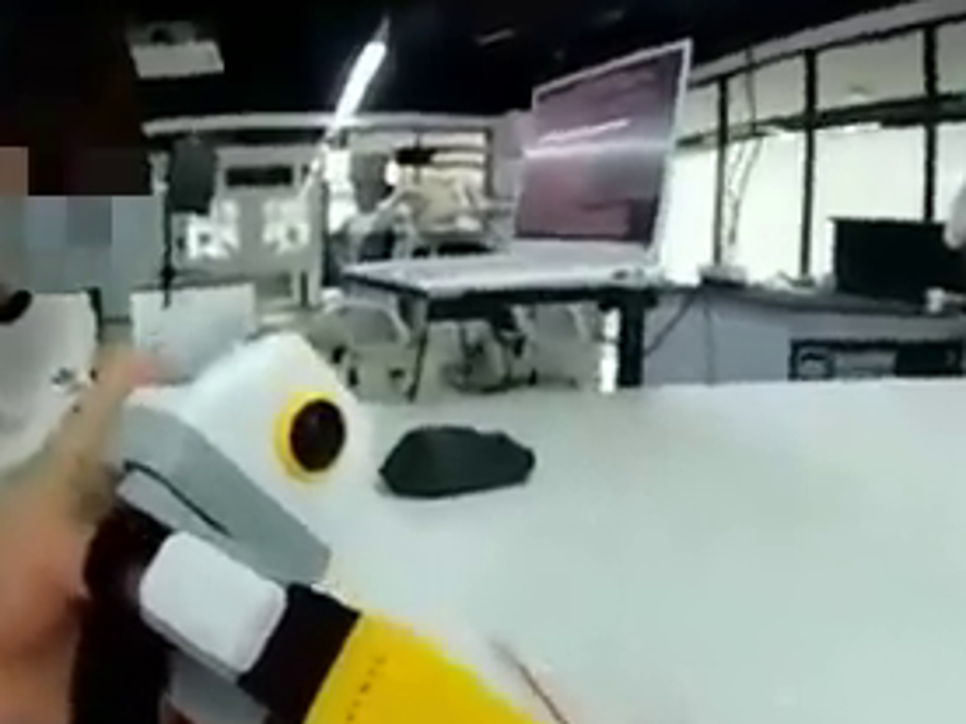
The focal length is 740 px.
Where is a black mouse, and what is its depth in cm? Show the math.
Position in the image: (442, 463)
Edges: (383, 463), (533, 463)
Apparent span = 533 − 383 = 150 px
Real span ≈ 9.6 cm
Depth = focal length × real span / apparent span = 740 × 9.6 / 150 = 47.4 cm
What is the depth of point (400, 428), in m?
0.628
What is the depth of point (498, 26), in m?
0.797
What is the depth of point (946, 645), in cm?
28.2
